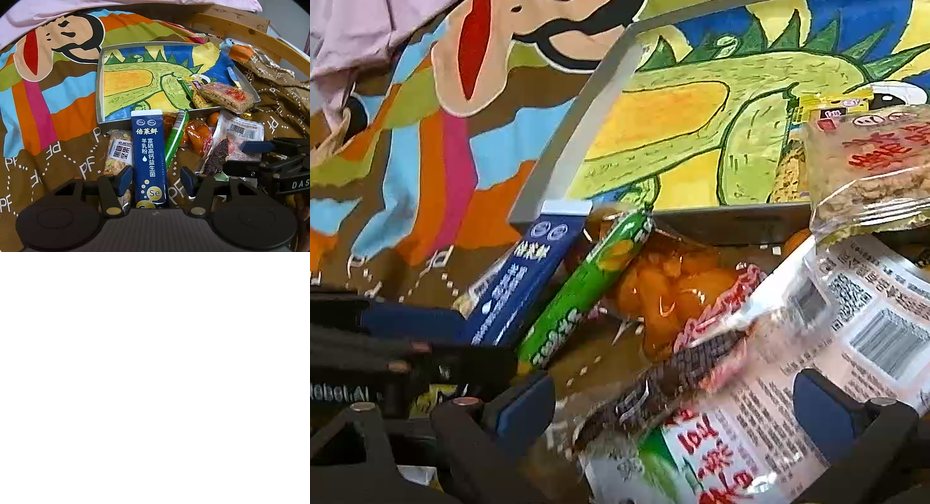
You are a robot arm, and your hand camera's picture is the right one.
Quick one: depth of the spot at column 579, row 296, in millimetres?
Answer: 230 millimeters, roughly.
How much more distant than the spot at column 452, row 442 is the spot at column 845, row 136, in millimetres?
Answer: by 109 millimeters
Going by depth from the camera, is the spot at column 357, row 382 the nearer one relative to the spot at column 891, row 66?
Answer: Yes.
